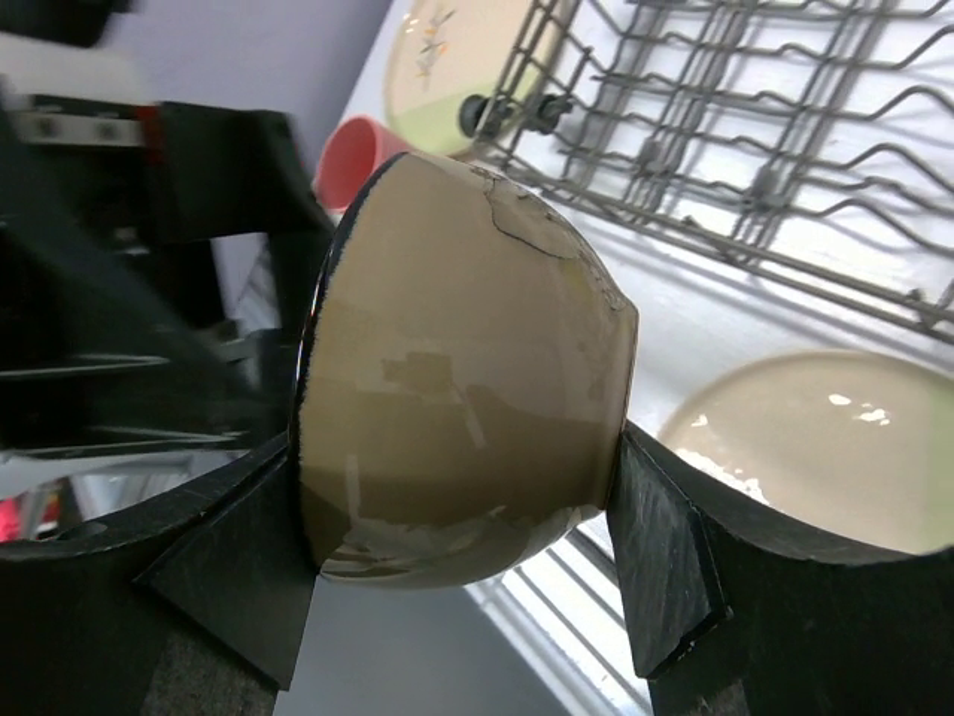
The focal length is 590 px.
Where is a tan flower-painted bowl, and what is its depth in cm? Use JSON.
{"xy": [468, 349], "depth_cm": 10.6}
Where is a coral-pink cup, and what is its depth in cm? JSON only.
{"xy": [359, 145], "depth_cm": 47.9}
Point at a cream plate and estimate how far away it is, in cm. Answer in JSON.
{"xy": [832, 436], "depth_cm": 30.8}
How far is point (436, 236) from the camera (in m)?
0.113
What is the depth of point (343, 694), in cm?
51.9
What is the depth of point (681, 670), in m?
0.082
